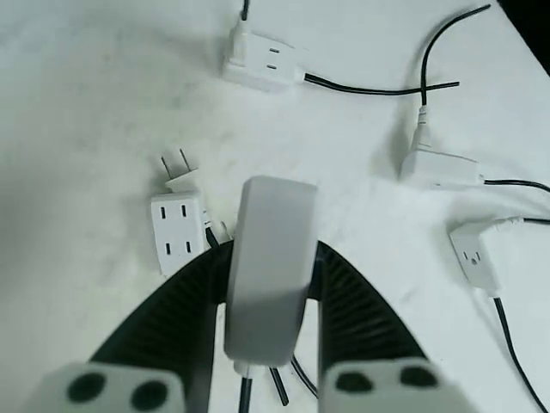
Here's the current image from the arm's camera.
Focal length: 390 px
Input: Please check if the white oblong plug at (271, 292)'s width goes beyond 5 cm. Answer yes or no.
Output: no
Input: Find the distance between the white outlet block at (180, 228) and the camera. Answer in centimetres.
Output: 22.6 cm
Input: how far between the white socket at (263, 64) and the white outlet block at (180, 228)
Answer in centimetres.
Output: 12.0 cm
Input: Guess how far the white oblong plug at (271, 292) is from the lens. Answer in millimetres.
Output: 114 mm
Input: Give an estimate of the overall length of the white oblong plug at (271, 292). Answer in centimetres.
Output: 5.6 cm
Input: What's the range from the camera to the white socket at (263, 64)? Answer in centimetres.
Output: 25.4 cm
